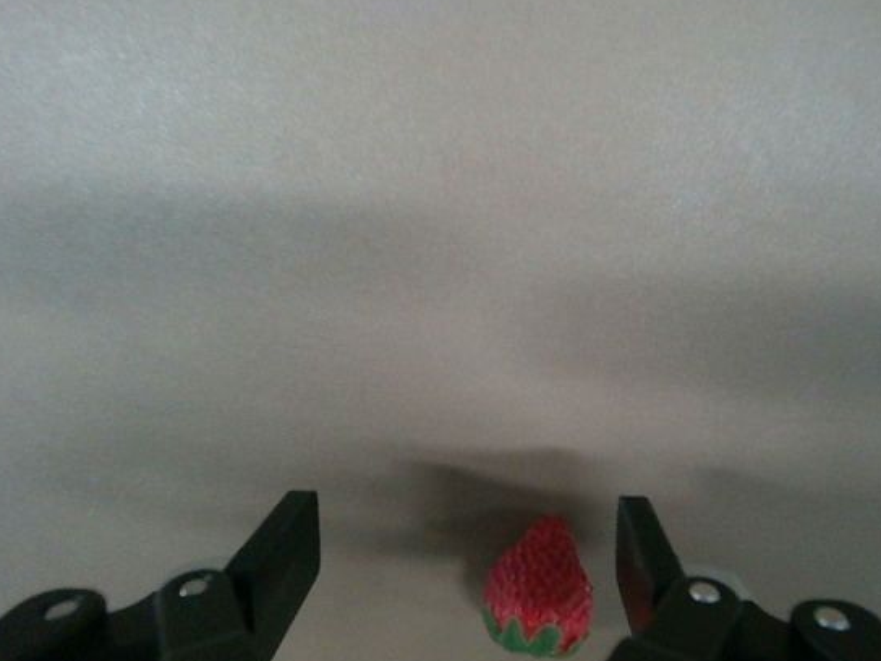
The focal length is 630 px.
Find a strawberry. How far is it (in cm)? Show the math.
Location: (540, 588)
Edges: (488, 586), (590, 586)
Apparent size = 590 - 488 = 102 px
Actual size: about 2.8 cm
Distance from the camera = focal length * actual size / apparent size = 630 * 2.8 / 102 = 17.3 cm
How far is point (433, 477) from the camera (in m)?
0.182
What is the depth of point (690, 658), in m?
0.087
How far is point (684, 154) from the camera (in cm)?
16.9
